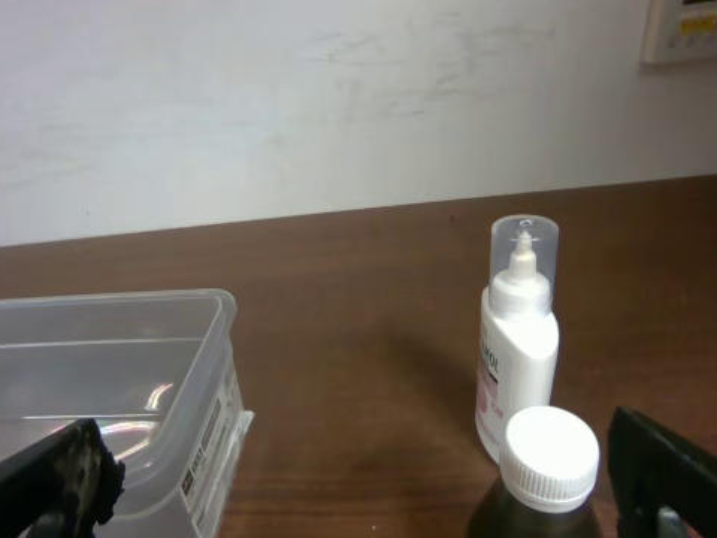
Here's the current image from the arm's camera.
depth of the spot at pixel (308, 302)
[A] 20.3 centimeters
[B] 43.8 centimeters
B
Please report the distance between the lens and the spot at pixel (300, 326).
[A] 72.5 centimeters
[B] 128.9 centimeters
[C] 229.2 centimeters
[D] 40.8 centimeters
D
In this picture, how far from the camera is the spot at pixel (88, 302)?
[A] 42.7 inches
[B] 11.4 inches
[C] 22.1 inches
B
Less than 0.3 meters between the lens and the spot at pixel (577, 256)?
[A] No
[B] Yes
A
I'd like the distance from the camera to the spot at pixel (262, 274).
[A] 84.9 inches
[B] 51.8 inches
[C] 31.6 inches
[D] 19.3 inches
D
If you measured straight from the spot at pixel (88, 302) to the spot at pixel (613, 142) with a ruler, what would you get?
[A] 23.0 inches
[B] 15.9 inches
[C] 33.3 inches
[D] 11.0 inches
A
